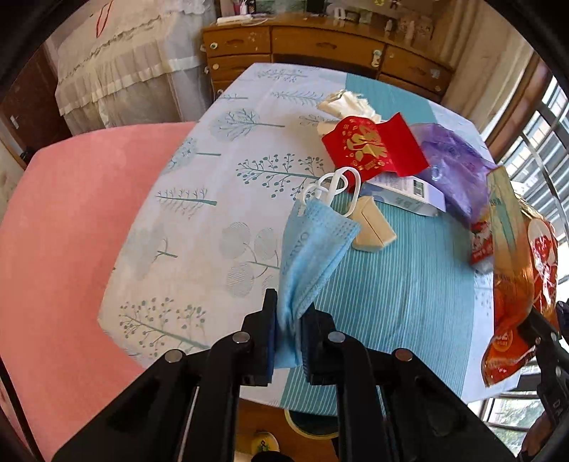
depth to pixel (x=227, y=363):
0.061 m
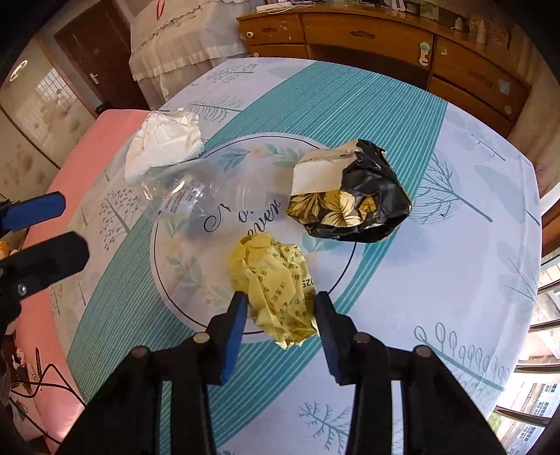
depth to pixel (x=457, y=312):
0.110 m
